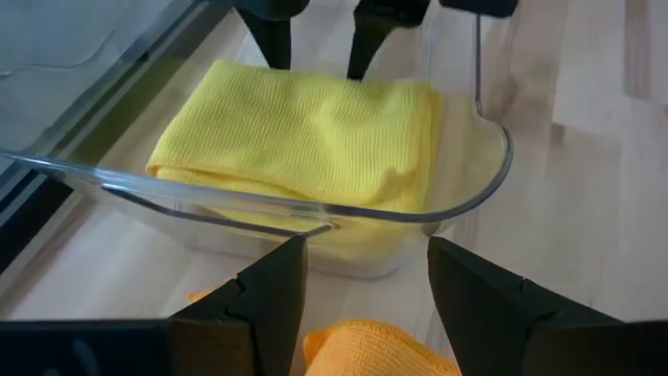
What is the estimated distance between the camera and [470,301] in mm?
78

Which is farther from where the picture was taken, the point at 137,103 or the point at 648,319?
the point at 137,103

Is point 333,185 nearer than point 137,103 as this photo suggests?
Yes

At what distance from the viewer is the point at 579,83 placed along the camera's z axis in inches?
9.72

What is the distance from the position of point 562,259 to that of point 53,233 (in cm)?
29.4

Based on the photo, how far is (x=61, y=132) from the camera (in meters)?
0.216

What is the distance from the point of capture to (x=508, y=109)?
23.6cm

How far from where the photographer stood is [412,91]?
17.6 cm

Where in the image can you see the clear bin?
(491,183)

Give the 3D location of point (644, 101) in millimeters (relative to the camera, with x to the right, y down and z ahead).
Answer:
(218, -63, 237)

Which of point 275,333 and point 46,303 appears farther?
point 46,303

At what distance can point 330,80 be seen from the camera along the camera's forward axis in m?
0.191

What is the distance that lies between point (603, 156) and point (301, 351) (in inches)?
8.75

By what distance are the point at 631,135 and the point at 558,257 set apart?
0.365ft

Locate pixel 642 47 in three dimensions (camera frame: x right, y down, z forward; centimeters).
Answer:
(23.9, -11.2, 26.2)

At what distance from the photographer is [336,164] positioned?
16.5 cm

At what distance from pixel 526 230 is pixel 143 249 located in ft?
0.727

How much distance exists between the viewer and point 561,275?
0.598 ft
